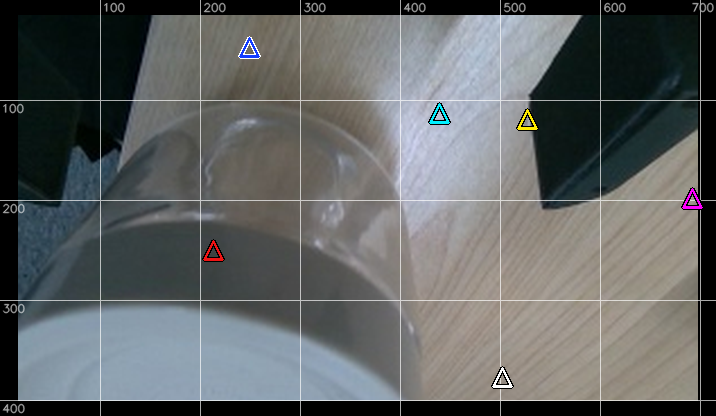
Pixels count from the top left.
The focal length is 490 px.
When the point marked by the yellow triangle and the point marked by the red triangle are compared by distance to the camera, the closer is the point marked by the red triangle.
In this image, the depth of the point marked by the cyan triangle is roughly 0.14 metres.
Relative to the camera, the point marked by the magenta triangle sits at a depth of 0.16 metres.
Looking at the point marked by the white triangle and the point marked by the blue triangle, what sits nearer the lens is the point marked by the blue triangle.
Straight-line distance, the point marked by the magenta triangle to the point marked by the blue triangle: 0.15 metres.
